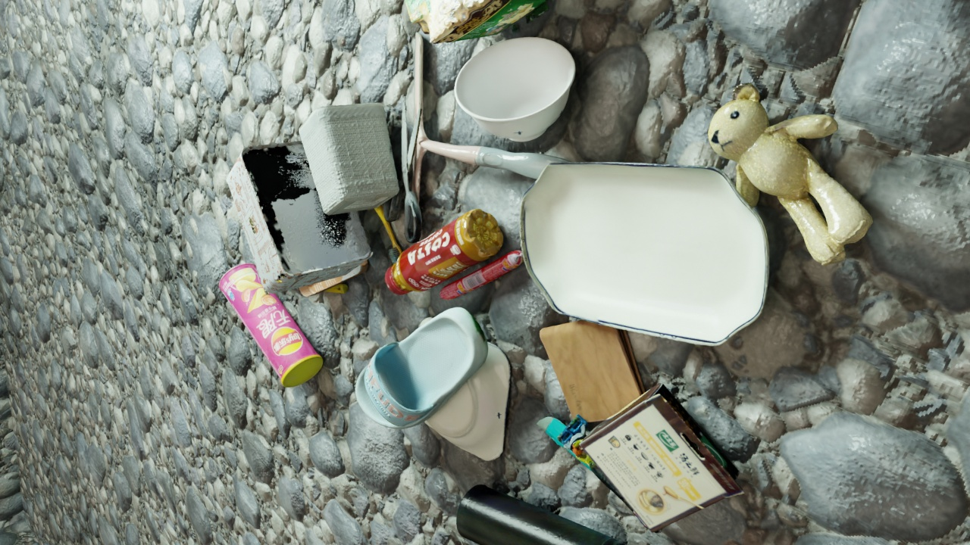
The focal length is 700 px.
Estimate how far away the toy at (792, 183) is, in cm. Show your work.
Edge pixels: (726, 103), (868, 230)
Real span ≈ 15.0 cm
Apparent span = sqrt((868 - 726)^2 + (230 - 103)^2) = 191 px
Depth = focal length * real span / apparent span = 700 * 15.0 / 191 = 55.0 cm
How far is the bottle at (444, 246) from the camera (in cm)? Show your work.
Edge pixels: (385, 282), (498, 224)
Real span ≈ 15.1 cm
Apparent span = sqrt((498 - 385)^2 + (282 - 224)^2) = 127 px
Depth = focal length * real span / apparent span = 700 * 15.1 / 127 = 83.2 cm
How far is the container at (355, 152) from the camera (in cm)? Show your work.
Edge pixels: (339, 105), (358, 211)
Real span ≈ 13.3 cm
Apparent span = sqrt((358 - 339)^2 + (211 - 105)^2) = 108 px
Depth = focal length * real span / apparent span = 700 * 13.3 / 108 = 86.2 cm
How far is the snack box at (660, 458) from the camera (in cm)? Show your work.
Edge pixels: (619, 411), (695, 512)
Real span ≈ 12.3 cm
Apparent span = sqrt((695 - 619)^2 + (512 - 411)^2) = 126 px
Depth = focal length * real span / apparent span = 700 * 12.3 / 126 = 68.3 cm
